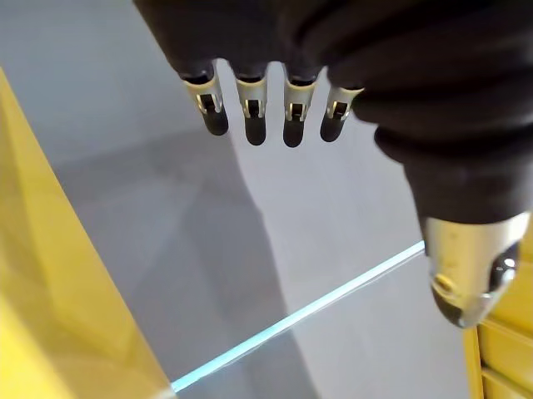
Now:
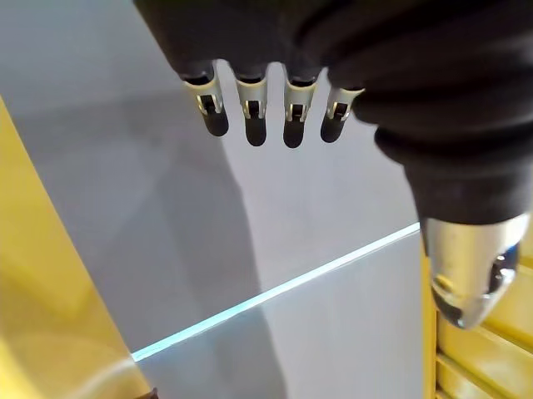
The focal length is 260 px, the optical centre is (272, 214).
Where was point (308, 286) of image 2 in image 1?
[336, 304]
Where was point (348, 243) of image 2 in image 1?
[373, 256]
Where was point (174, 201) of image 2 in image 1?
[198, 231]
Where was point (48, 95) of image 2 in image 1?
[80, 145]
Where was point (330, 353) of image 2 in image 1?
[366, 373]
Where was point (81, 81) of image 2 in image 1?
[108, 129]
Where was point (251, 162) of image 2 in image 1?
[269, 186]
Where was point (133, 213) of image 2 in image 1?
[161, 245]
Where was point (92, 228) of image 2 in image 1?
[124, 263]
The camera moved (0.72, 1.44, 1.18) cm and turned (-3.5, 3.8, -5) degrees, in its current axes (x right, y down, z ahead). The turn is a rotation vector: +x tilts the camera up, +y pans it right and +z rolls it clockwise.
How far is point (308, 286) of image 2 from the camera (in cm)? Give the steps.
In image 1: (336, 304)
Lens distortion: small
Without the rotation = (336, 304) rotated by (3.5, -3.8, 5) degrees = (310, 290)
Disparity in y = 290 − 286 = 4 px, too small to triangulate
Depth by eye ≈ 78.1 cm
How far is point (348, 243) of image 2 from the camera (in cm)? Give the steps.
In image 1: (373, 256)
Lens distortion: small
Without the rotation = (373, 256) rotated by (3.5, -3.8, 5) degrees = (350, 247)
Disparity in y = 247 − 243 = 4 px, too small to triangulate
Depth by eye ≈ 78.9 cm
